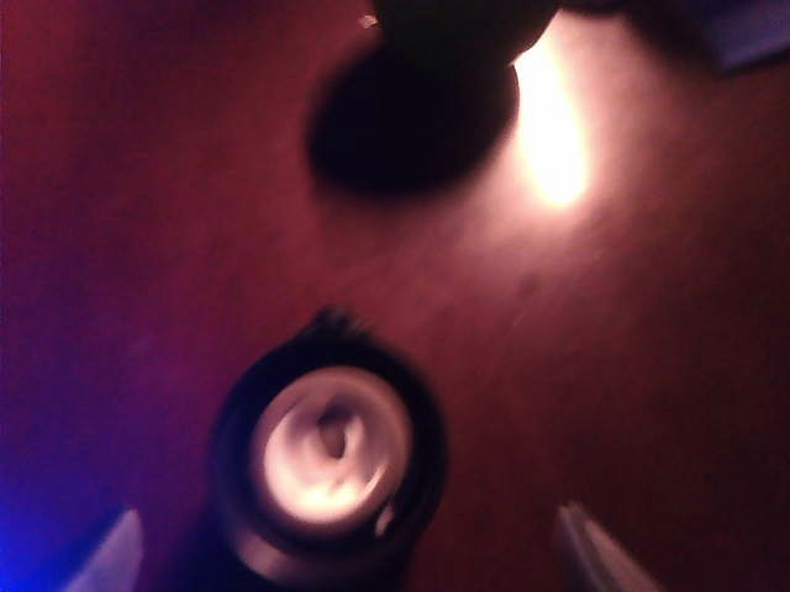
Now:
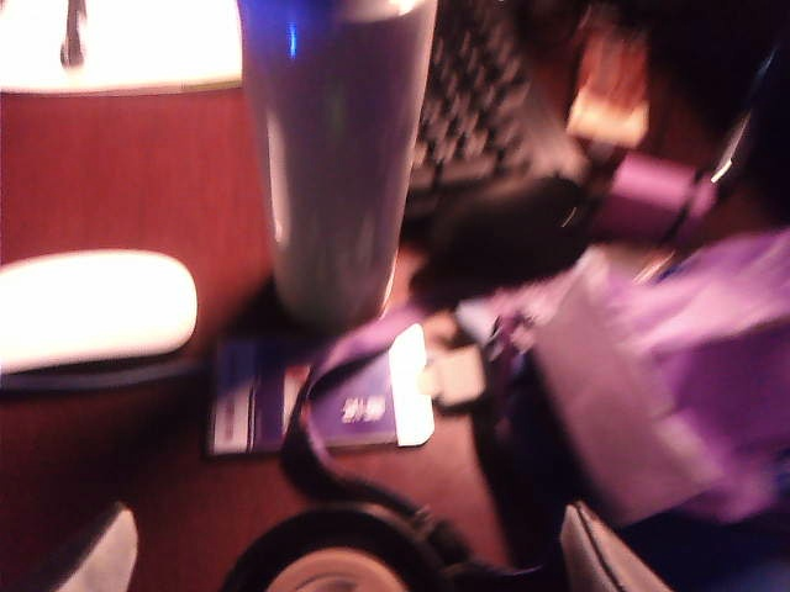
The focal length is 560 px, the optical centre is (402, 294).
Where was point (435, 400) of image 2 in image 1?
out of view
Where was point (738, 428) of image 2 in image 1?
out of view
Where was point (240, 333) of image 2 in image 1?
out of view
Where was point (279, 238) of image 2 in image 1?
out of view
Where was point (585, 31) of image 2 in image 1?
out of view
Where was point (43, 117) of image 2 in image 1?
out of view
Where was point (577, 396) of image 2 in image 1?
out of view
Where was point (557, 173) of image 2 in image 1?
out of view
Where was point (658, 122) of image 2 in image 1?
out of view
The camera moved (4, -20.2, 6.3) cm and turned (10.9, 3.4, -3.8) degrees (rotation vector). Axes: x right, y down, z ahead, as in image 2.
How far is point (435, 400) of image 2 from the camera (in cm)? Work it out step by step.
Same point in image 1: out of view, so can't triangulate
Depth by eye ~ 29.0 cm
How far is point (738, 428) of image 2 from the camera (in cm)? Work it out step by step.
Same point in image 1: out of view, so can't triangulate
Depth by eye ~ 22.1 cm
